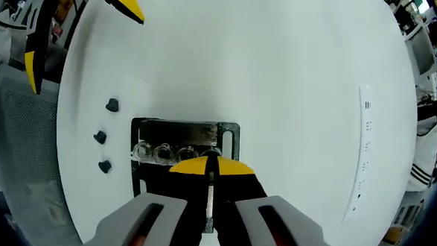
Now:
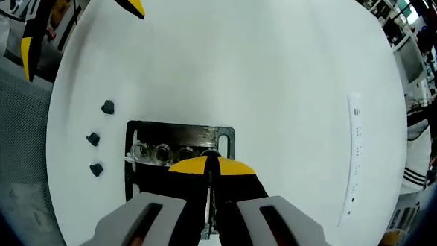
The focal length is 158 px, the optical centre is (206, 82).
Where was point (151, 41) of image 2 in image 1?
[153, 35]
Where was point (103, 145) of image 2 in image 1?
[110, 143]
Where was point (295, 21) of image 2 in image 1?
[304, 9]
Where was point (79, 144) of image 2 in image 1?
[87, 142]
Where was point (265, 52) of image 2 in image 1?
[273, 43]
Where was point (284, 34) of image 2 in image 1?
[293, 23]
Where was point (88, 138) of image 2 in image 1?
[95, 136]
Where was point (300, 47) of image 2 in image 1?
[310, 37]
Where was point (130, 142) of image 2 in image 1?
[135, 140]
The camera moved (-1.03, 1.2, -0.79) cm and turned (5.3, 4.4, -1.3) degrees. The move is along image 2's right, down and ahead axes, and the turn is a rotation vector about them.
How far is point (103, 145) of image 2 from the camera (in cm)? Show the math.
Same point in image 1: (110, 143)
Lens distortion: too large to triangulate
Depth by eye: about 17.1 cm
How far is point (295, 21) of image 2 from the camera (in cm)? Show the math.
Same point in image 1: (304, 9)
Lens distortion: too large to triangulate
Depth by eye: about 27.6 cm
